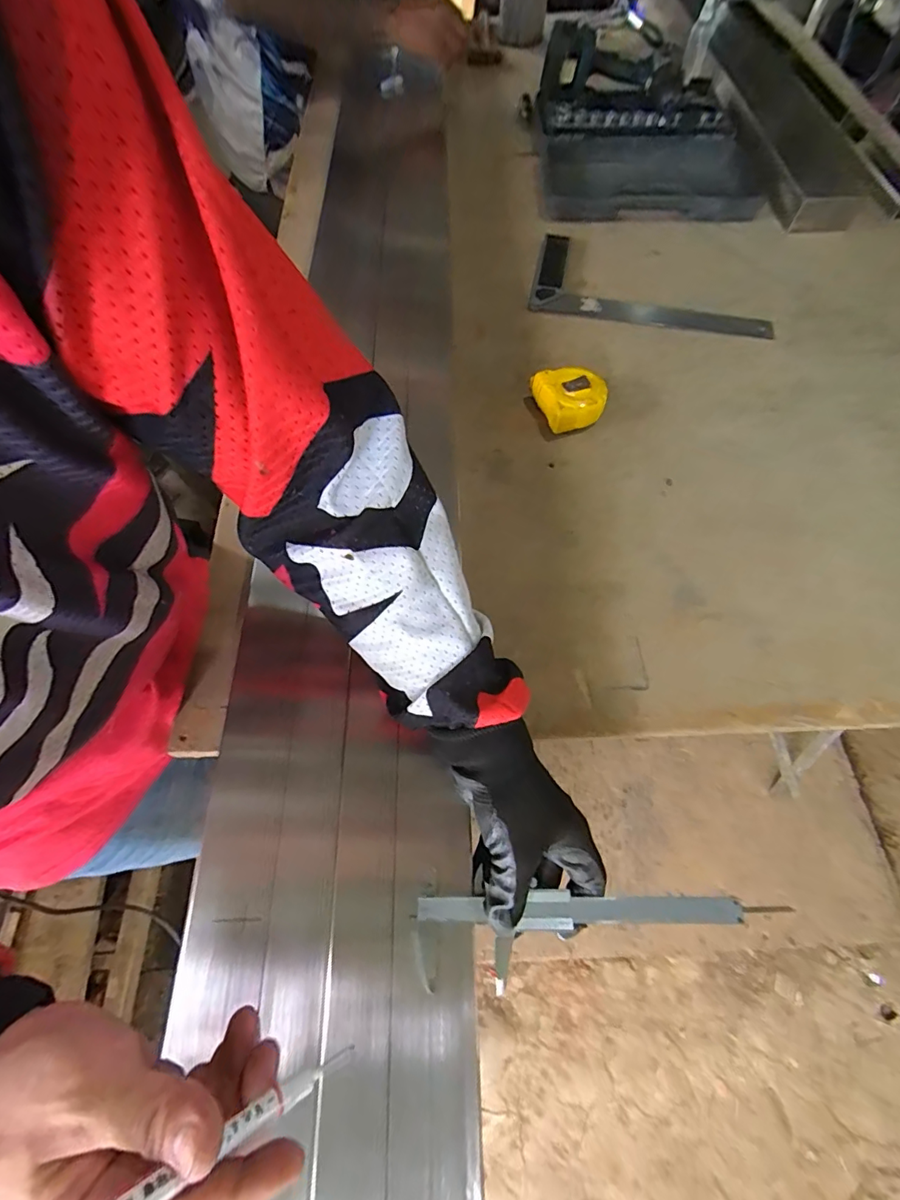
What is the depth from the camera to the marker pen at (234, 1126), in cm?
20.6
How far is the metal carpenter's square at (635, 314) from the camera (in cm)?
72.8
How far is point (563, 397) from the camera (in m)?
0.584
